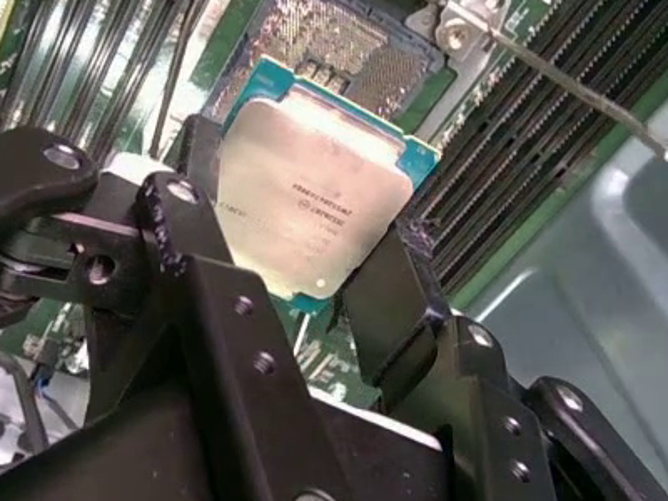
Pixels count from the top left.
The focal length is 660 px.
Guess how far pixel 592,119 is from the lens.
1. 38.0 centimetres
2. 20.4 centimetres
2
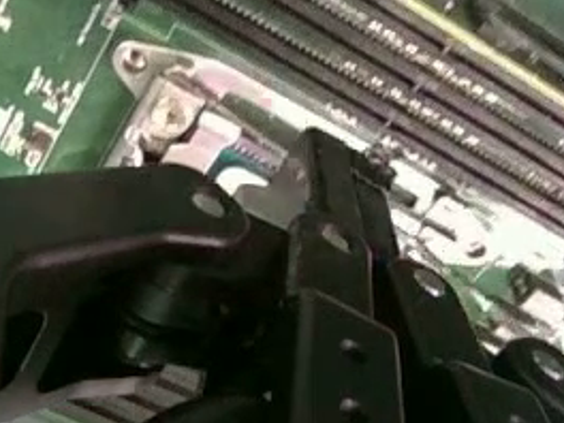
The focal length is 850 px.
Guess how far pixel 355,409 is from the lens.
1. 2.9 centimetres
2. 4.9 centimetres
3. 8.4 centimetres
3
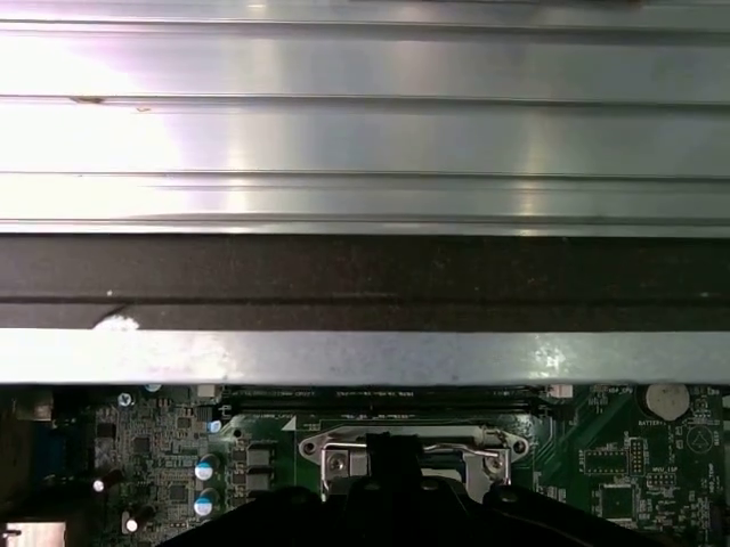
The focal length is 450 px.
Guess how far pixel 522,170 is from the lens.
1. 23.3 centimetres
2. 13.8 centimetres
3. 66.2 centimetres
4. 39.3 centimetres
1
